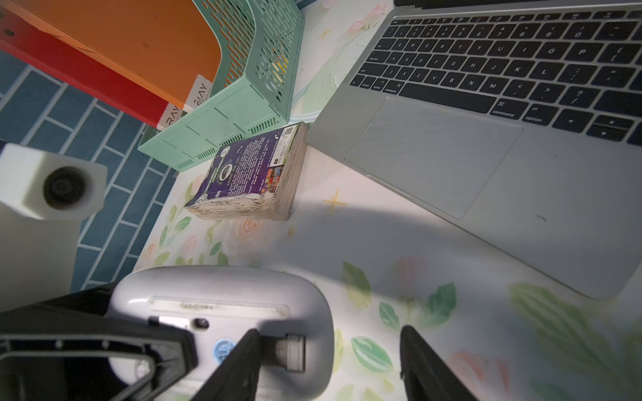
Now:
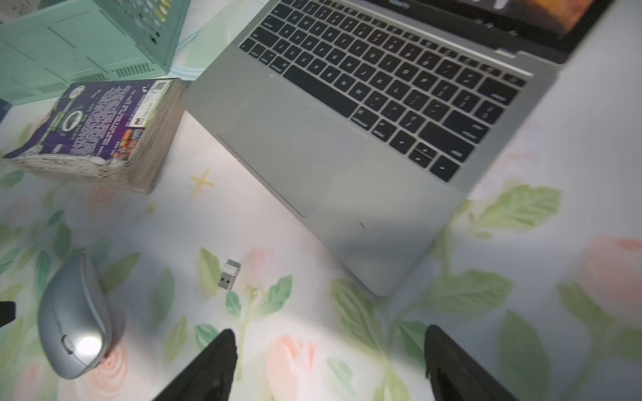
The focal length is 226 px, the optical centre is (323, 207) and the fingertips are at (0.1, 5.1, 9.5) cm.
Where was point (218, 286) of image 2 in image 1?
[367, 298]
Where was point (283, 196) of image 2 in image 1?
[423, 203]
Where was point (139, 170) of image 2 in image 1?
[282, 200]
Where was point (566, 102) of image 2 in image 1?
out of view
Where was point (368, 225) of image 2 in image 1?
[550, 217]
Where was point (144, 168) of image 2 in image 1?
[284, 198]
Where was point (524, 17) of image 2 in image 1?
out of view
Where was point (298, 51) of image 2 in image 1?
[410, 70]
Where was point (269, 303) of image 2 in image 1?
[431, 313]
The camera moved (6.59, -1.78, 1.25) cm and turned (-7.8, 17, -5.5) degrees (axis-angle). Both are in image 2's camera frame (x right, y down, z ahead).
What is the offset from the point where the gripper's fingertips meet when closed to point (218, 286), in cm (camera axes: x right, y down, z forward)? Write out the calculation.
Same point in image 1: (367, 298)
Lens distortion: small
With the camera's turn undone = (367, 298) rotated by (7.8, -17, 5.5) degrees = (292, 264)
Parallax in x = 292 - 218 = 74 px
Pixels from centre = 292 - 323 = -31 px
Depth = (focal length × move right - pixels from centre × move ahead) / parallax = (226 × 6.59 - (-31) × 1.25) / 74 = (1489.34 - (-38.75)) / 74 = 1528.09 / 74 = 20.6 cm
Right of the camera ≈ -9.7 cm
Down from the camera ≈ 6.8 cm
Offset = (right, down, depth) - fingertips = (-9.7, 6.8, 20.6) - (0.1, 5.1, 9.5) = (-9.8, 1.7, 11.1) cm
Between the fingers? no
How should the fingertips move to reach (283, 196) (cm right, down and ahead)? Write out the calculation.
Same point in image 1: (423, 203)
Lens distortion: small
With the camera's turn undone = (423, 203) rotated by (7.8, -17, 5.5) degrees = (352, 179)
Parallax in x = 352 - 283 = 69 px
Pixels from centre = 352 - 323 = 29 px
Depth = (focal length × move right - pixels from centre × move ahead) / parallax = (226 × 6.59 - 29 × 1.25) / 69 = (1489.34 - 36.25) / 69 = 1453.09 / 69 = 21.1 cm
Right of the camera = (x - centre x) × depth / focal length = (283 - 323) × 21.1 / 226 = -3.7 cm
Down from the camera = (y - centre y) × depth / focal length = (196 - 207) × 21.1 / 226 = -1.0 cm
Offset = (right, down, depth) - fingertips = (-3.7, -1.0, 21.1) - (0.1, 5.1, 9.5) = (-3.8, -6.1, 11.6) cm
Between the fingers? no
